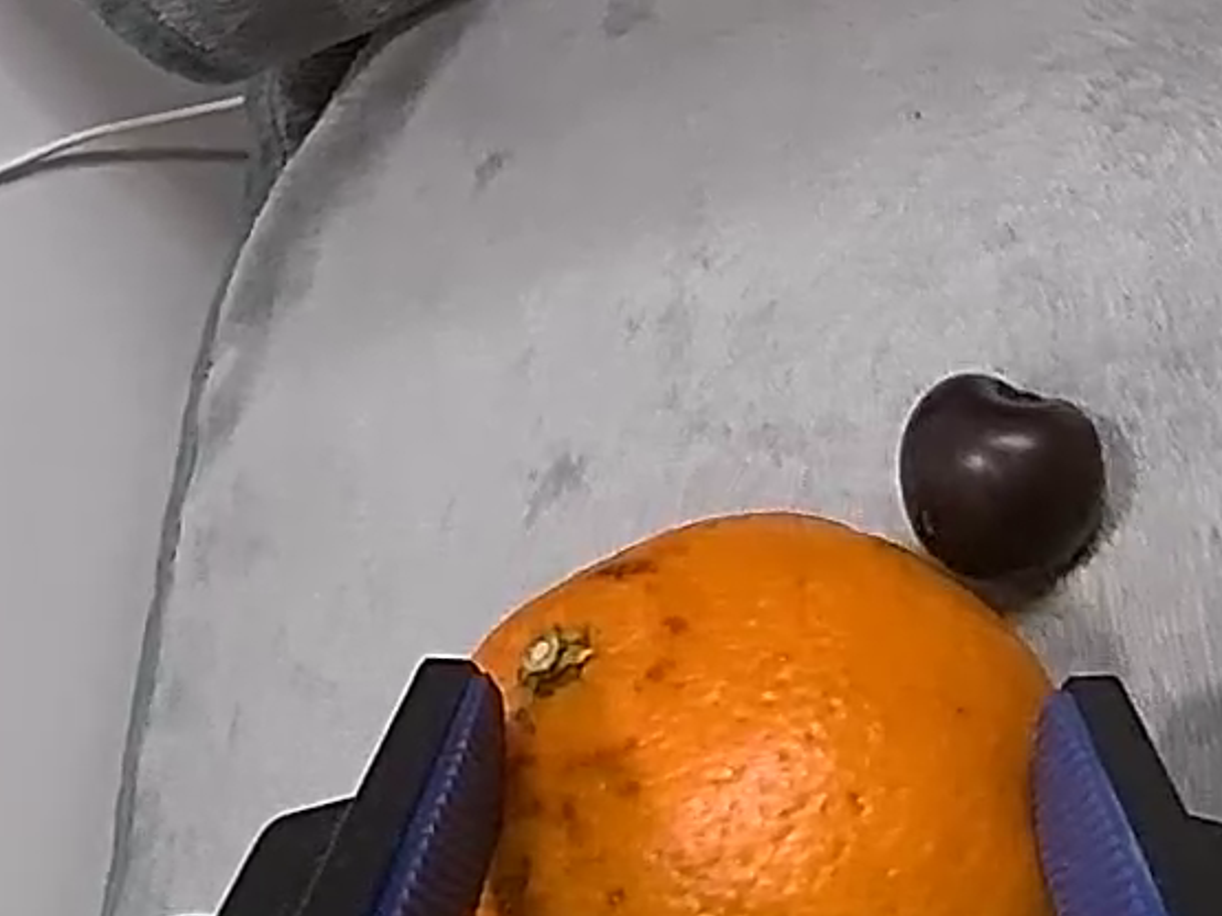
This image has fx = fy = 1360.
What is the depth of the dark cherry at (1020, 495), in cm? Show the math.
True size ≈ 2.6 cm
Opposite edges: (908, 417), (1093, 545)
Size in the image = √((1093 − 908)² + (545 − 417)²) = 225 px
Distance from the camera = focal length × true size / size in the image = 1360 × 2.6 / 225 = 15.7 cm
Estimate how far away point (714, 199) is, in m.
0.22
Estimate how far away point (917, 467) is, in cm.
15.5
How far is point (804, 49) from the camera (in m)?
0.21
